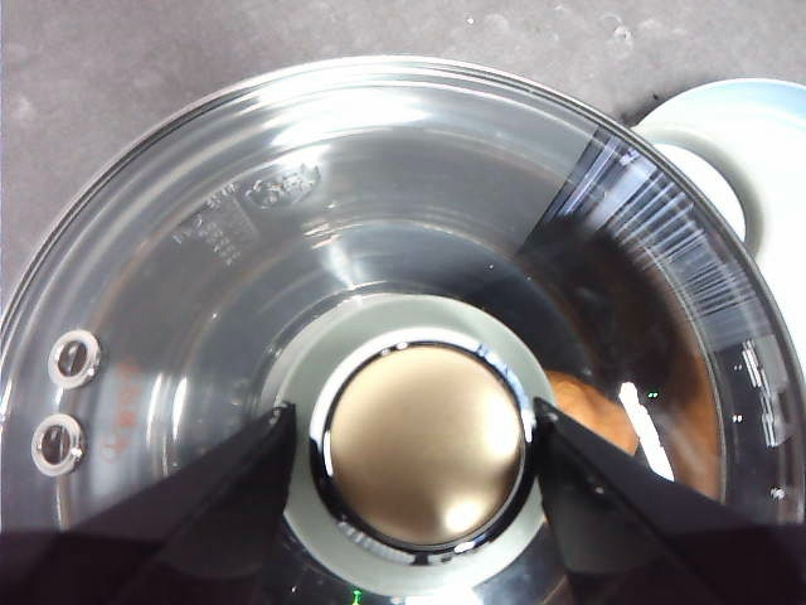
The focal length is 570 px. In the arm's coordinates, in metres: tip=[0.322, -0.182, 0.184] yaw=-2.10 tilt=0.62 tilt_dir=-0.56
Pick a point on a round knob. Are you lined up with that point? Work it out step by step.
Round knob: at (426, 444)
Spot straight below the gripper: (412, 418)
Error right in the picture ≈ 0.003 m
Error up in the picture ≈ -0.007 m
Picture right, in the arm's axes = (cos(yaw), sin(yaw)) = (cos(-2.10), sin(-2.10)) = (-0.505, -0.863)
Picture up, in the arm's axes = (-sin(yaw), cos(yaw)) = (0.863, -0.505)
Move = error right × picture right + error up × picture up = 0.003 × (-0.505, -0.863) + (-0.007) × (0.863, -0.505) = (-0.008, 0.001) m
New position = tip + move = (0.322, -0.182) + (-0.008, 0.001) = (0.314, -0.181) m
Length of the move = √((-0.008)² + 0.001²) = 0.008 m
Lined up (within 0.02 m)? 0.008 < 0.02, so yes
